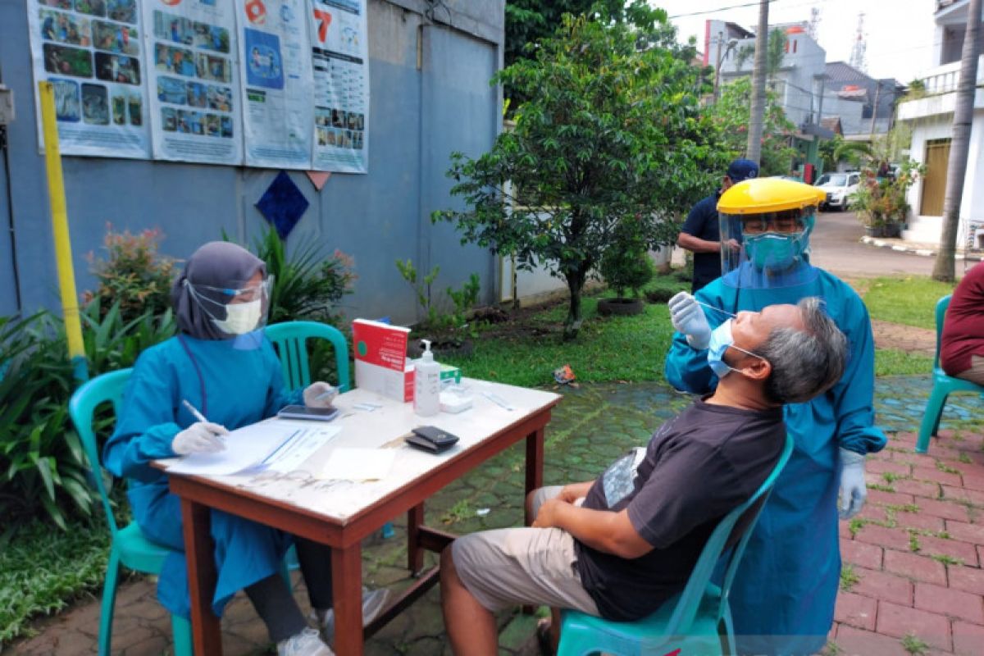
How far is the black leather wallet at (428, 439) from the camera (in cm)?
217.2
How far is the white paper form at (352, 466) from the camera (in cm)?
201.8
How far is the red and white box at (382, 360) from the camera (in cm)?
264.3
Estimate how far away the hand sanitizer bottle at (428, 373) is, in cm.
244.7
